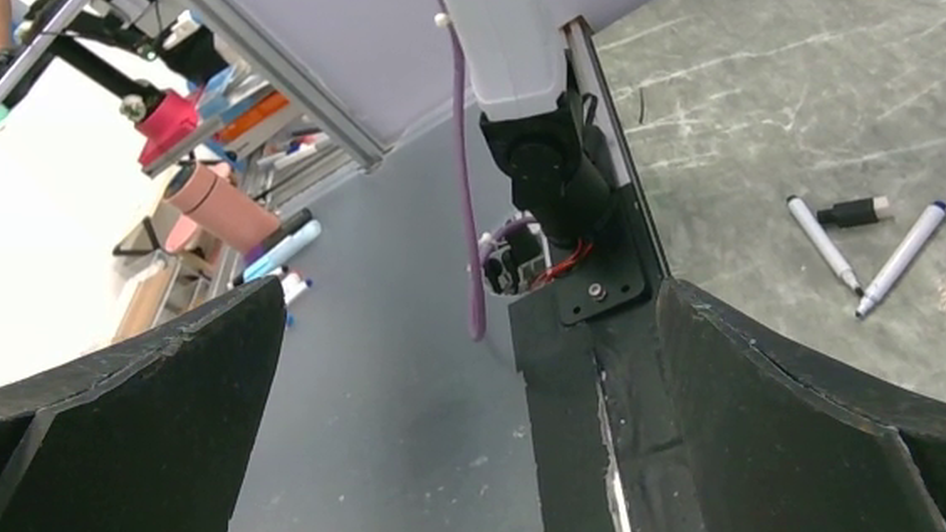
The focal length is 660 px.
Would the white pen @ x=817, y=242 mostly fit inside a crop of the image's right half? Yes.
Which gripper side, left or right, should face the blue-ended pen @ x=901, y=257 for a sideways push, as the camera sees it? Right.
